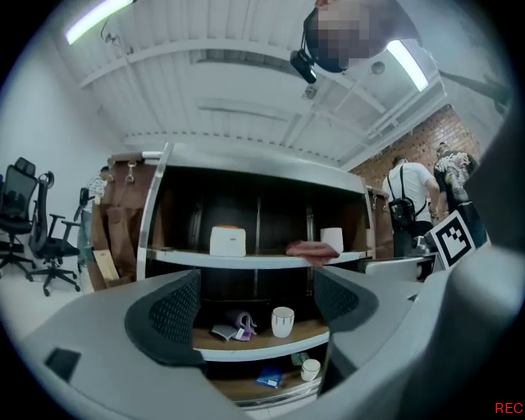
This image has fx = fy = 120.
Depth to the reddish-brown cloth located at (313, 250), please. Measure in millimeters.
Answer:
About 322 mm.
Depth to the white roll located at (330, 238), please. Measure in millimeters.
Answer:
About 397 mm.
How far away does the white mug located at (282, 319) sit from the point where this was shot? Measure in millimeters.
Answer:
About 308 mm.
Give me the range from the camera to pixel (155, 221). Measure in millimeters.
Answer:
About 274 mm.
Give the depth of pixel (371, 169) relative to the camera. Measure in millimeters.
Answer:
About 2088 mm.
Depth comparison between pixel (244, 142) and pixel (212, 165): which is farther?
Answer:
Pixel (244, 142).
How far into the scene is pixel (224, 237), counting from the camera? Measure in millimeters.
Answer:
About 302 mm.
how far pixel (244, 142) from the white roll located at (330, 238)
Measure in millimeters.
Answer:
About 2750 mm.
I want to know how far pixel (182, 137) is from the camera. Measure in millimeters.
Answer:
About 2262 mm.
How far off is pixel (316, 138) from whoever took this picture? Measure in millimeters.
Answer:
About 2378 mm.
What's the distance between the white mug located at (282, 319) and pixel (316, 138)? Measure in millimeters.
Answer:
About 3040 mm.
